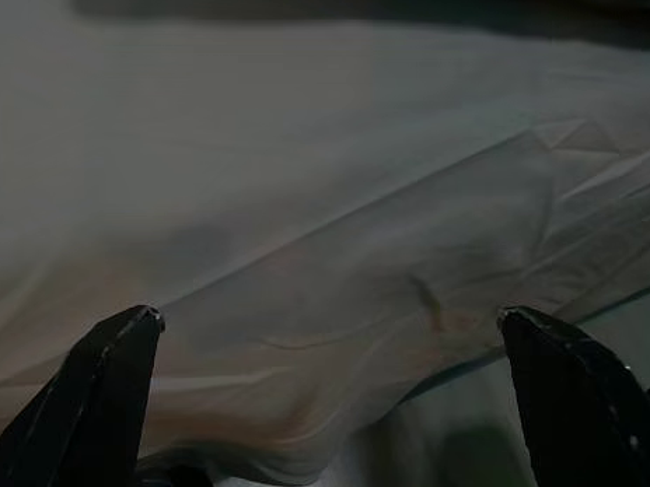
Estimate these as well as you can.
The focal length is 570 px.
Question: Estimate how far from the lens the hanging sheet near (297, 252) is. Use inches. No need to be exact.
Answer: Roughly 7 in from the viewpoint.

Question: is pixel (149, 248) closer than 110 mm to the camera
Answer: Nope.

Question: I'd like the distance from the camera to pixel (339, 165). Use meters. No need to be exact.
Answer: It's about 0.18 m away.

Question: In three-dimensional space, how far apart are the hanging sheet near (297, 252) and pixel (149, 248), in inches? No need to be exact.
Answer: 2 in or so.

